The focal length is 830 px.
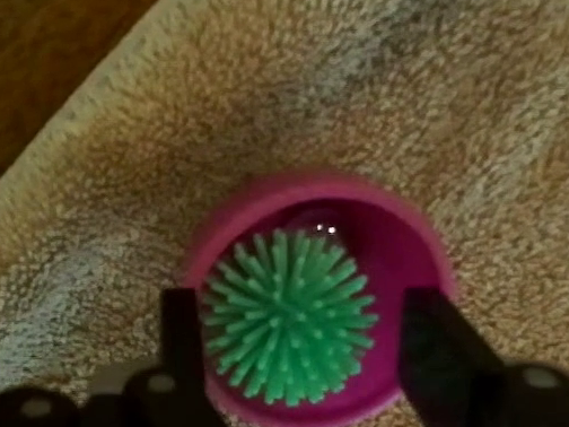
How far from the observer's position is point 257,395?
0.18 metres

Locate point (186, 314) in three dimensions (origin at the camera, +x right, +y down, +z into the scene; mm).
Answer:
(-18, 18, 150)

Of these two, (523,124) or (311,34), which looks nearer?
(311,34)

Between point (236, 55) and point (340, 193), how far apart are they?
0.04 metres

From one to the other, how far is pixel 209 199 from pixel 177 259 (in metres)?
0.02

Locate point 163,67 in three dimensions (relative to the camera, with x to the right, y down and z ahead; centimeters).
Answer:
(-2.6, -3.1, 17.6)

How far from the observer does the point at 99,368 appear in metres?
0.21

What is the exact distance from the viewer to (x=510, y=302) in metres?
0.23

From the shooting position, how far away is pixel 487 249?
0.22 meters

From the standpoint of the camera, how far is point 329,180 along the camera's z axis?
0.17m

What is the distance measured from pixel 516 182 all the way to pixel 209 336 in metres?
0.09

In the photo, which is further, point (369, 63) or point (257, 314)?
point (369, 63)

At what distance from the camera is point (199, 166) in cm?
19.0

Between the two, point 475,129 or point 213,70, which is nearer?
point 213,70

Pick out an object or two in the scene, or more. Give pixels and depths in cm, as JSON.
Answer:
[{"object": "pink bowl", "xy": [321, 186], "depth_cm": 16.9}]

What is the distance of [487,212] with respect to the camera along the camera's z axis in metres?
0.21

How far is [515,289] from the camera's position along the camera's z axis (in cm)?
22.6

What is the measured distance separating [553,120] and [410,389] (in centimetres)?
8.0
